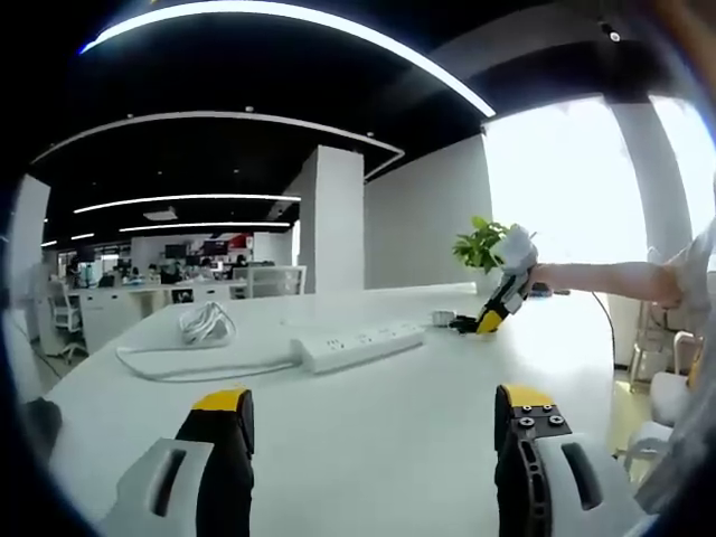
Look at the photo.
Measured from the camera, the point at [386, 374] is 11 in away.
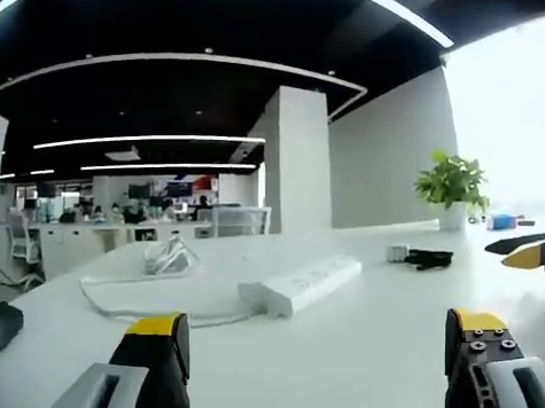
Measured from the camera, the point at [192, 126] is 185 in away.
